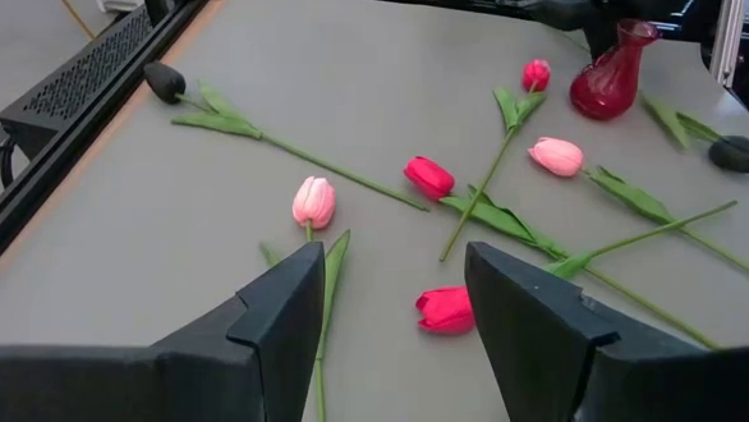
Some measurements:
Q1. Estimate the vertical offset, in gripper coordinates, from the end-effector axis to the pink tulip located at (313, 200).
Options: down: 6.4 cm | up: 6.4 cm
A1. down: 6.4 cm

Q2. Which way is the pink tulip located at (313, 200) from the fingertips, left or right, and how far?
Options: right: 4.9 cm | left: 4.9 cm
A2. left: 4.9 cm

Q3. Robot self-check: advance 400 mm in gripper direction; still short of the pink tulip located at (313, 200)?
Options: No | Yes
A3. No

